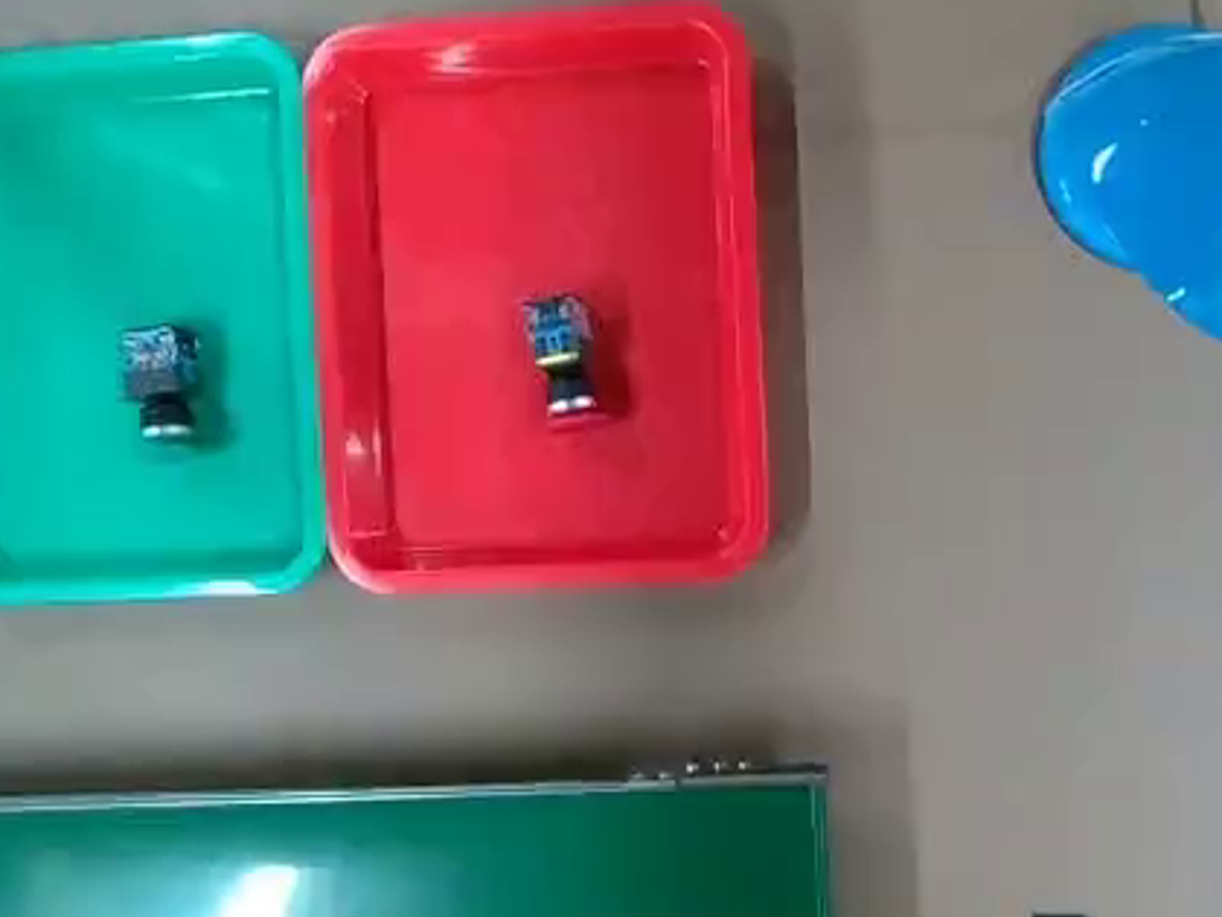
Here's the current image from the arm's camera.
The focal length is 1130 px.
Q1. Hey, can you tell me if the red tray at (670, 499) is narrower than 14 inches?
A1. Yes.

Q2. Which way sideways should the green tray at (13, 481) move so that it sits halfway across the photo horizontally?
A2. Right.

Q3. Taking the green tray at (13, 481) as the reference point, is the red tray at (670, 499) to the right or to the left in the picture?
A3. Right.

